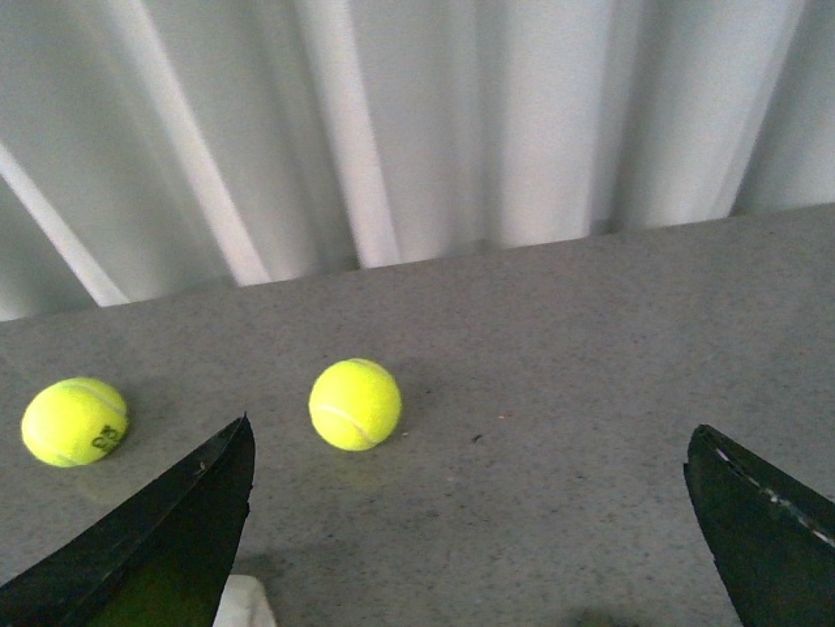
[request] How far from the tips of my gripper is the tennis ball at (73, 423)?
[reply] 15.7 inches
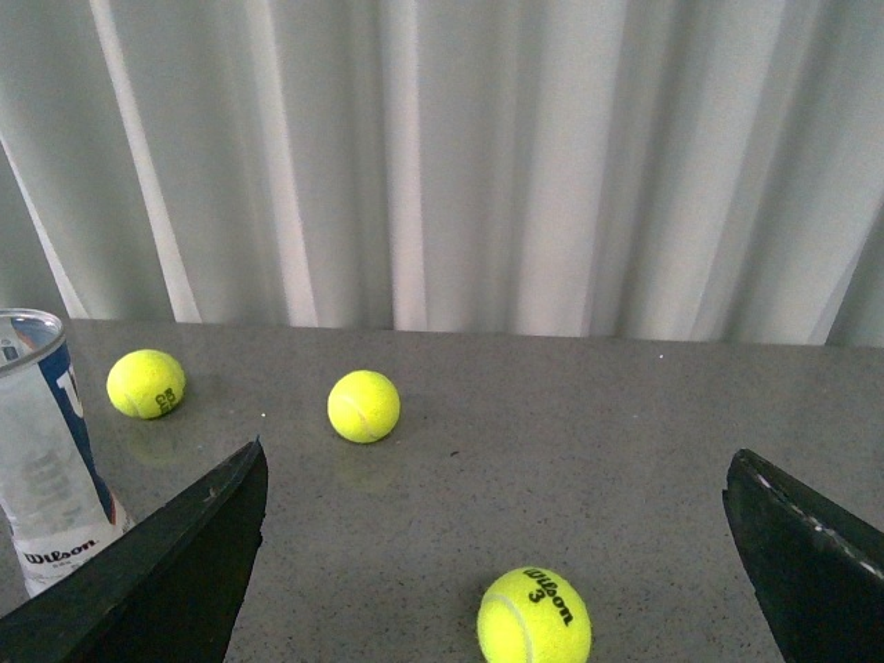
[request] How far from the tips of my gripper is the can?
[reply] 13.4 inches
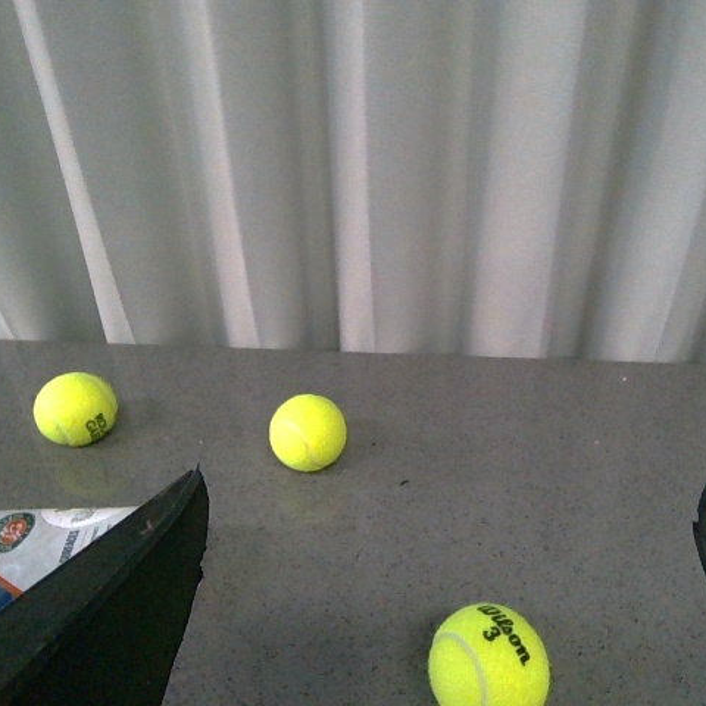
[request] How far from the tips of my gripper is the tennis ball at (487, 653)?
[reply] 10.1 inches
